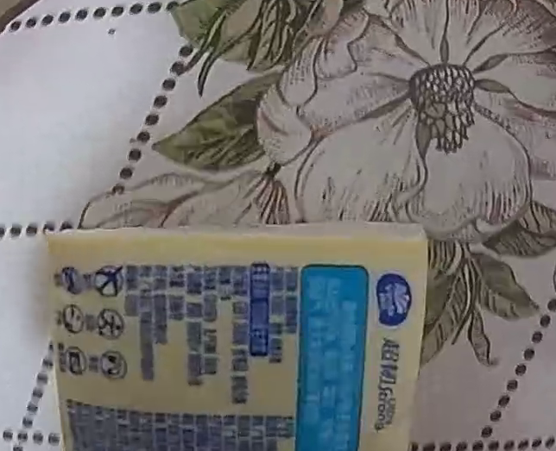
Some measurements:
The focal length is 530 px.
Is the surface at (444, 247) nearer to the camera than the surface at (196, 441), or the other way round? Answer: surface at (196, 441)
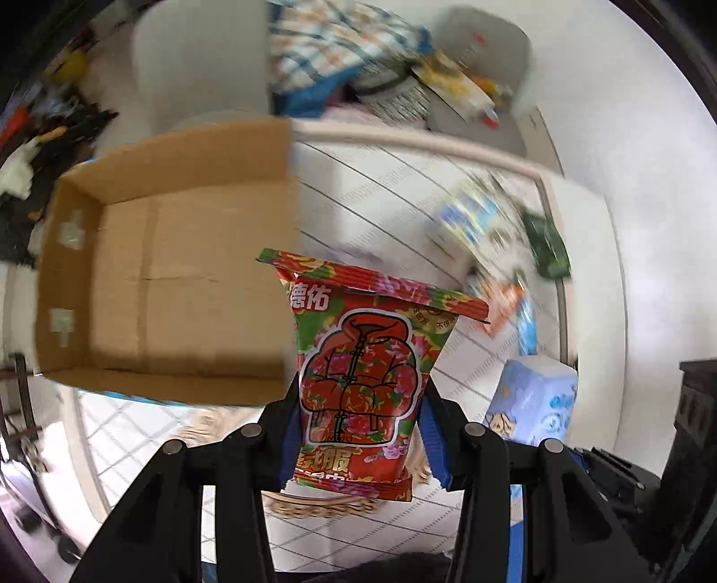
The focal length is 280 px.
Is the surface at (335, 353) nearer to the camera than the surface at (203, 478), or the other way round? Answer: surface at (203, 478)
